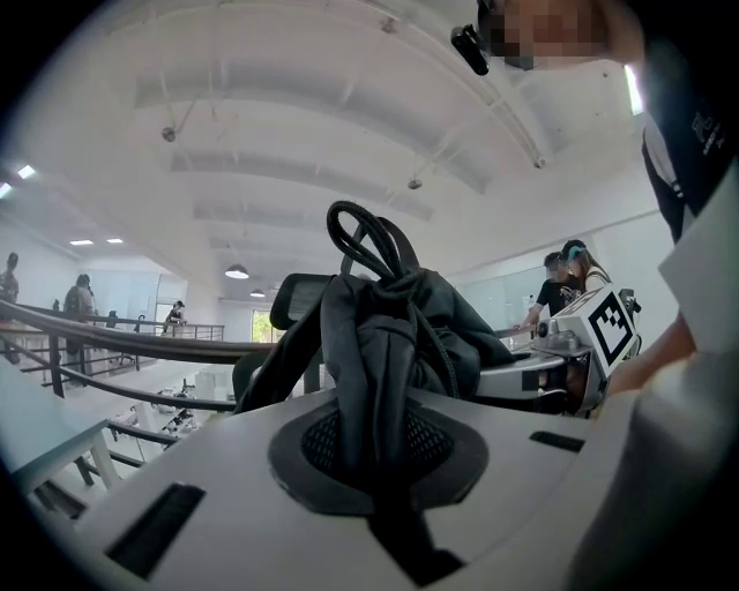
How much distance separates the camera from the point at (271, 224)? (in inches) Around 143.6 inches
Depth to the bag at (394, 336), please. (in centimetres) Around 9.9 centimetres
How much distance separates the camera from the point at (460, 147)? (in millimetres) Around 2002 millimetres
